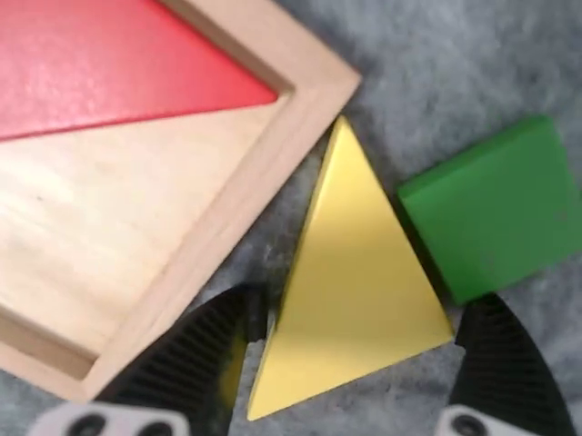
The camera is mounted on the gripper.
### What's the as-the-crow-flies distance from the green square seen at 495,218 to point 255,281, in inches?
I get 2.6 in.

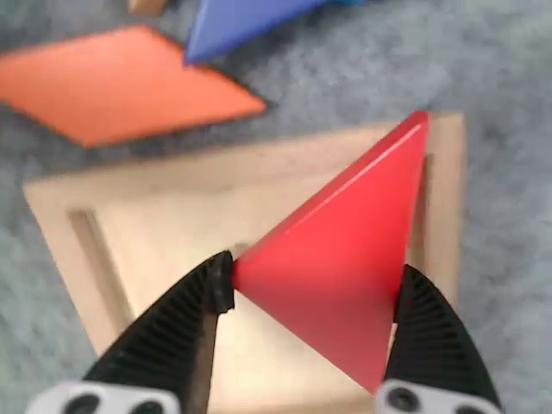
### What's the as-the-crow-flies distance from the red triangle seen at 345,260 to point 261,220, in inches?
I get 1.7 in.

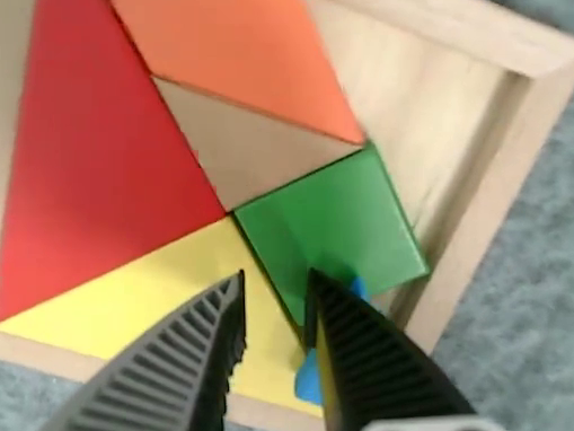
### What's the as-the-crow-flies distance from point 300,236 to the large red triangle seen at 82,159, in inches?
I get 1.8 in.

